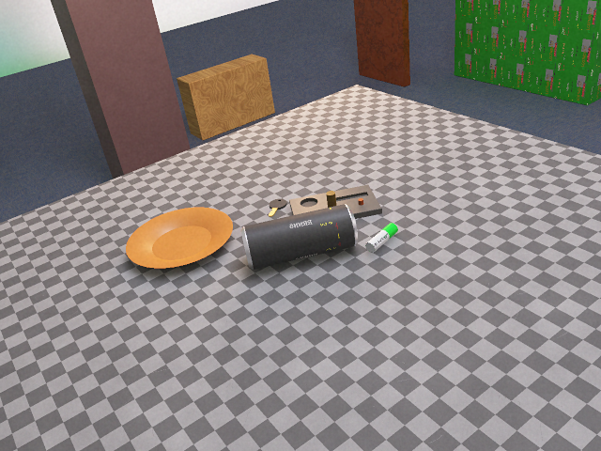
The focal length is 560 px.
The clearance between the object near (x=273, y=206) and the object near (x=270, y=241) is 0.078 metres.
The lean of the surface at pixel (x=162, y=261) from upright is 71 degrees.
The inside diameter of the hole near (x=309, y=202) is 0.025 metres.
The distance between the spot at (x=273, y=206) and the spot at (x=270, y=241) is 0.153 metres.
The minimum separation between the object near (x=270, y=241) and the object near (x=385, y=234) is 0.010 metres.
